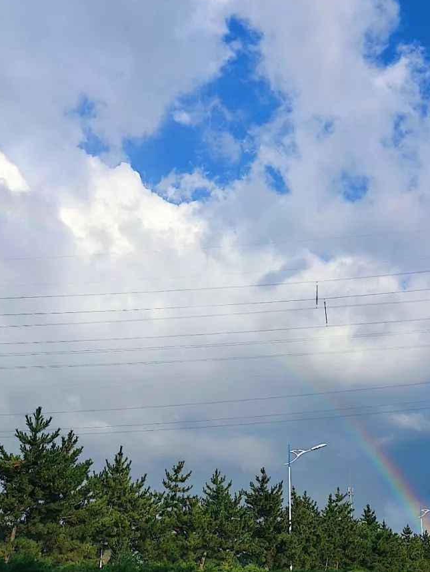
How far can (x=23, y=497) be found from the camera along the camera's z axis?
5325 centimetres

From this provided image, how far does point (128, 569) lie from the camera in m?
17.3

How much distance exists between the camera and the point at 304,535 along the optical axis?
78544 millimetres

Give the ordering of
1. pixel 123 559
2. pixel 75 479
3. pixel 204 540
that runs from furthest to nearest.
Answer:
1. pixel 204 540
2. pixel 75 479
3. pixel 123 559

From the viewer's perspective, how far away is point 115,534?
6242 centimetres

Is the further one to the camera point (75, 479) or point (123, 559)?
point (75, 479)

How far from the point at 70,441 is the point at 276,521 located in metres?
23.3

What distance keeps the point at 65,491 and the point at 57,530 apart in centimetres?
282

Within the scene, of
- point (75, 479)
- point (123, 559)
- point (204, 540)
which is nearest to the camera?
point (123, 559)

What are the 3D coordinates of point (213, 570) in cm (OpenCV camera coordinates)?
(-3, 847, 2159)

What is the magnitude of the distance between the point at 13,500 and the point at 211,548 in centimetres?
2199

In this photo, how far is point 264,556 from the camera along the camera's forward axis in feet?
224

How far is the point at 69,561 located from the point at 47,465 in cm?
694

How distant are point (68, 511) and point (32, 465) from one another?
4.43 meters

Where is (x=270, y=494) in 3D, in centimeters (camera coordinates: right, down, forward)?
(563, 2088, 7198)

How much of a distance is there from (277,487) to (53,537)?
2642 centimetres

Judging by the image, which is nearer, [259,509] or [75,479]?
[75,479]

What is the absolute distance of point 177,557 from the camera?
65.7 metres

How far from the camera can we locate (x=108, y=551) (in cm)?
6651

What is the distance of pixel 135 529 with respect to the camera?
67.4m

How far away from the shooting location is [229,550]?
6774 centimetres

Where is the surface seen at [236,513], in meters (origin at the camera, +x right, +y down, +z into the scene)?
(2.20, 22.43, 71.24)
